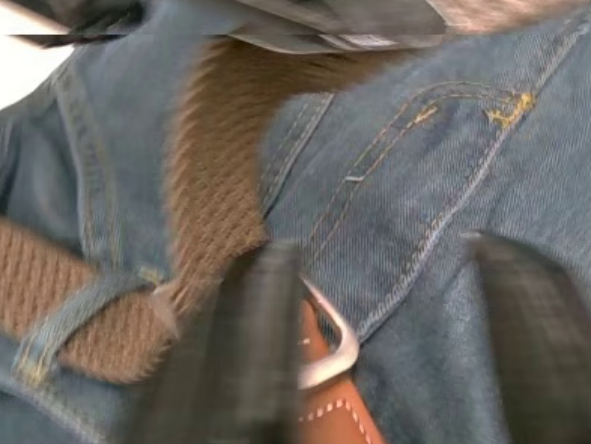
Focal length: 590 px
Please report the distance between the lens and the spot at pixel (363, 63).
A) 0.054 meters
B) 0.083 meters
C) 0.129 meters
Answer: C
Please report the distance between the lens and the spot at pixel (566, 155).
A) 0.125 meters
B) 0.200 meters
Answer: B
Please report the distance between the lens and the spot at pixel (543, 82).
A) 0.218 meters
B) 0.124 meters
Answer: A
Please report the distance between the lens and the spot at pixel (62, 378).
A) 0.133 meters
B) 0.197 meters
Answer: B
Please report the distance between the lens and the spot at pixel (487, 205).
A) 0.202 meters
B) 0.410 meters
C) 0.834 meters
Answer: A
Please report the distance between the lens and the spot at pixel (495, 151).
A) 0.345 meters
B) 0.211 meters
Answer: B
